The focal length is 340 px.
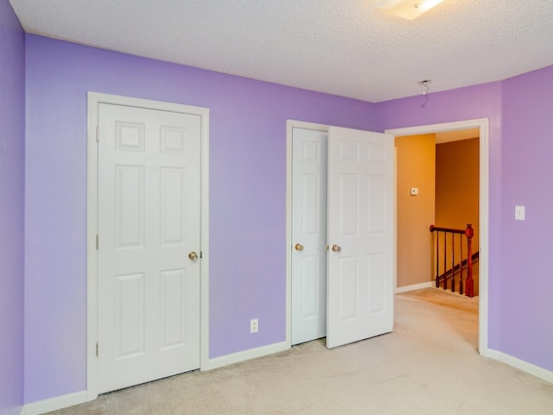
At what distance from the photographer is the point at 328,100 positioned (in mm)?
3352

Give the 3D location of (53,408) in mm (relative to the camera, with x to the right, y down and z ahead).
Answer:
(-1435, 1293, 2237)

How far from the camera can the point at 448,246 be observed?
19.0ft

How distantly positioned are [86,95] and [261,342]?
2335mm

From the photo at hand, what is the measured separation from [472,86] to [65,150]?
3.28 metres

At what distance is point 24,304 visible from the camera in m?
2.18

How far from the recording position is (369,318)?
330 cm

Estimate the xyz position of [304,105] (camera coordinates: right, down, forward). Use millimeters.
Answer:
(264, -957, 3194)

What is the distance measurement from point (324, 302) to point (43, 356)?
7.37 ft

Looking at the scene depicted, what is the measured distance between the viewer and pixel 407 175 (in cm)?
499

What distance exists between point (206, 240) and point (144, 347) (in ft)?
2.93

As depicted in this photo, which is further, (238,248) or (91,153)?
(238,248)

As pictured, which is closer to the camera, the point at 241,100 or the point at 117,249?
the point at 117,249

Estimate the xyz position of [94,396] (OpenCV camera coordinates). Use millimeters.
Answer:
(-1225, 1280, 2342)

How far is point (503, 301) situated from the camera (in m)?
2.85

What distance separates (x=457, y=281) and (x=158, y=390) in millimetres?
5015

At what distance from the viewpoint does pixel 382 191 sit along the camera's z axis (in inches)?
132

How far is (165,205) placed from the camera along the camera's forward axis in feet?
8.49

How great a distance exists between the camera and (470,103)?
2.99 metres

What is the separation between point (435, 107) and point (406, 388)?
8.06ft
